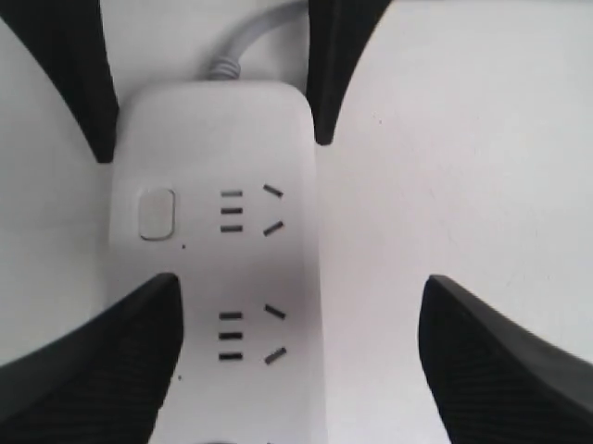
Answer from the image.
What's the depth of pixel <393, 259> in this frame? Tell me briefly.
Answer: Somewhere near 0.182 m.
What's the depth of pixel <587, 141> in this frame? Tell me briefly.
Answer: Somewhere near 0.195 m.
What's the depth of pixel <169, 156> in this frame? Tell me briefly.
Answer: Somewhere near 0.160 m.
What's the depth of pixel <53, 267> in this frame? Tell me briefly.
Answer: Somewhere near 0.178 m.
